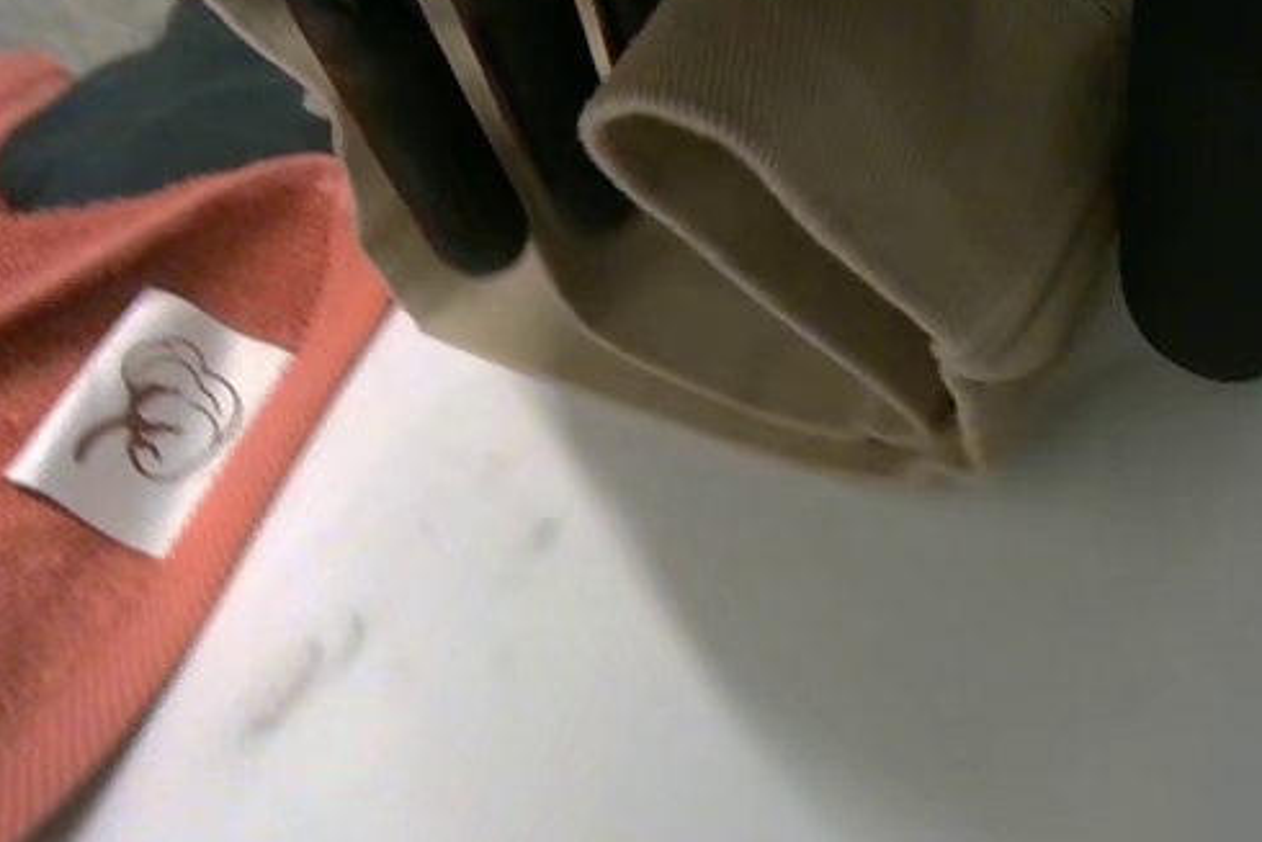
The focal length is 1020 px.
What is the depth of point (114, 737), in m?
0.166
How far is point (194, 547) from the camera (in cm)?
18.8
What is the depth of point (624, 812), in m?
0.122
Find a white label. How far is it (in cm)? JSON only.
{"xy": [145, 418], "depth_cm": 19.9}
